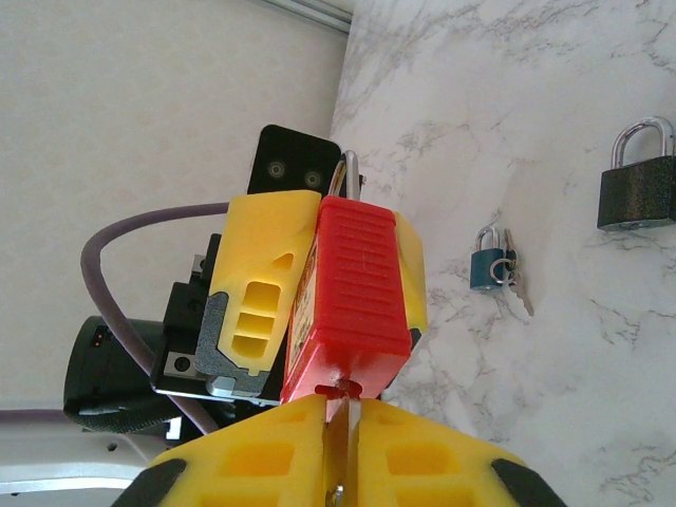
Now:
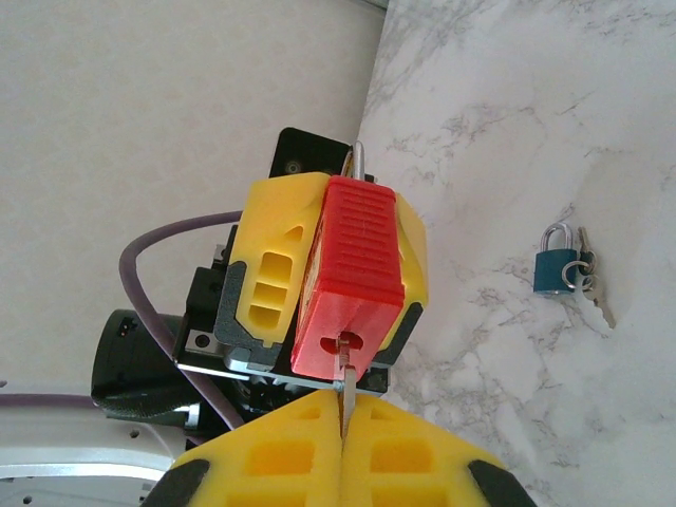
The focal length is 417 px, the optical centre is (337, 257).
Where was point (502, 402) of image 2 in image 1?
[449, 391]
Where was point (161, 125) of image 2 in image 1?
[135, 148]
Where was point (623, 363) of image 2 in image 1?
[540, 346]
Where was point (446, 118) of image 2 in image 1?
[399, 135]
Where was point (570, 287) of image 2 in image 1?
[499, 282]
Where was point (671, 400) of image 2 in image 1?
[573, 373]
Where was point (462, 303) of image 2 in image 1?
hidden
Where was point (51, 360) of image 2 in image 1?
[30, 383]
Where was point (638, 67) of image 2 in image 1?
[544, 89]
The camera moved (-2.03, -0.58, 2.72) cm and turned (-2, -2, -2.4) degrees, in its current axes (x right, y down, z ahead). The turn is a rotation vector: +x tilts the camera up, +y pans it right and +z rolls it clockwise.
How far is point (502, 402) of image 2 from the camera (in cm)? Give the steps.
Same point in image 1: (449, 391)
Lens distortion: small
Without the rotation = (449, 391) rotated by (2, 2, 2.4) degrees = (458, 381)
Parallax in x = 458 - 502 = -44 px
Pixels from centre = 458 - 337 = 121 px
Depth = (focal length * move right - pixels from centre * move ahead) / parallax = (417 * (-2.03) - 121 * 2.72) / (-44) = (-846.51 - 329.12) / (-44) = -1175.63 / (-44) = 26.7 cm
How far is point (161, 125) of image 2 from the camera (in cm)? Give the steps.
Same point in image 1: (135, 148)
Lens distortion: small
Without the rotation = (135, 148) rotated by (2, 2, 2.4) degrees = (156, 126)
Parallax in x = 156 - 161 = -5 px, too small to triangulate
Depth: about 66.2 cm
